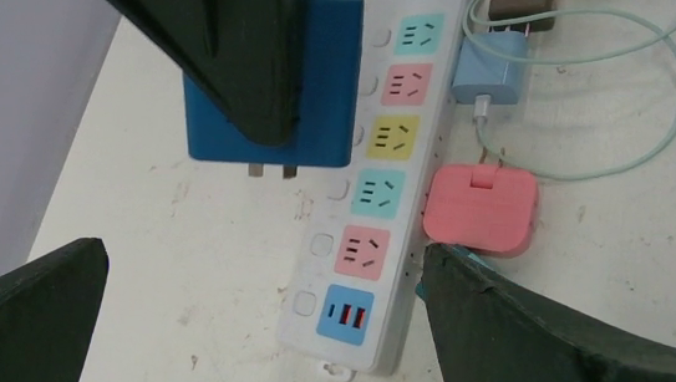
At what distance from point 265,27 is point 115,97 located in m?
0.517

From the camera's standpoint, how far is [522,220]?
1.102 feet

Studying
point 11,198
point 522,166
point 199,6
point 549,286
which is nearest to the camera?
point 199,6

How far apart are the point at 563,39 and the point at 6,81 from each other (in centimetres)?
56.2

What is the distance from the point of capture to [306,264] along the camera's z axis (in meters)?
0.375

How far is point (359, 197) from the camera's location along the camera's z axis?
37.6cm

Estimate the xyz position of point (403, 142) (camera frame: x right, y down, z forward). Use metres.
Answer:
(0.044, -0.033, 0.376)

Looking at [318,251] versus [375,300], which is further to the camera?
[318,251]

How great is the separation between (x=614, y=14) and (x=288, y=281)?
280mm

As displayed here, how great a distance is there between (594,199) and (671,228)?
0.041 metres

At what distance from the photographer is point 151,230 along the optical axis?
0.500 m

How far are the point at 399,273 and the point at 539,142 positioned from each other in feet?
0.416

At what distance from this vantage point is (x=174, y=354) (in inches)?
17.06

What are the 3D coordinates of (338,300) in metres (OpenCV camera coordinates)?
(-0.001, 0.071, 0.354)

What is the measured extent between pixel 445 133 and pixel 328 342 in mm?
164

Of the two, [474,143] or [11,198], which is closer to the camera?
[474,143]

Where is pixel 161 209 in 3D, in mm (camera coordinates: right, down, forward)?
(-171, 18, 505)

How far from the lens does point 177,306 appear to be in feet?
1.477

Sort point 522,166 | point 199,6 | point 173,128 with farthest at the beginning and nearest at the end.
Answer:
point 173,128, point 522,166, point 199,6

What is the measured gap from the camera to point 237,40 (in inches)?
6.24

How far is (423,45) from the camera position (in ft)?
1.309

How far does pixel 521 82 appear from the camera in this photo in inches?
14.76

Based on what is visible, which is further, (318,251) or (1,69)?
(1,69)
